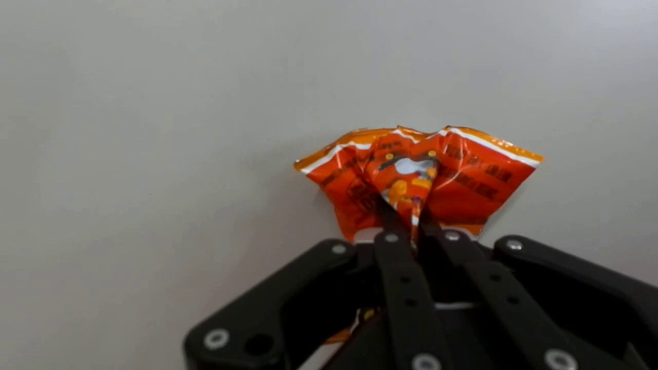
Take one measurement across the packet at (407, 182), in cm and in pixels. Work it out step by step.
Real size ≈ 8.6 cm
Edge pixels: (318, 186), (528, 177)
Size in pixels = √((528 − 318)² + (186 − 177)²) = 210 px
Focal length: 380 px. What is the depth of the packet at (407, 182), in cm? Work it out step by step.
Depth = focal length × real size ÷ size in pixels = 380 × 8.6 ÷ 210 = 15.6 cm
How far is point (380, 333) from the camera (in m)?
0.087
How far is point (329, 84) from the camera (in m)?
0.188
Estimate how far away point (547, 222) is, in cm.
21.8
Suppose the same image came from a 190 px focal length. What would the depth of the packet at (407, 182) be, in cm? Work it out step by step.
Depth = focal length × real size ÷ size in pixels = 190 × 8.6 ÷ 210 = 7.8 cm
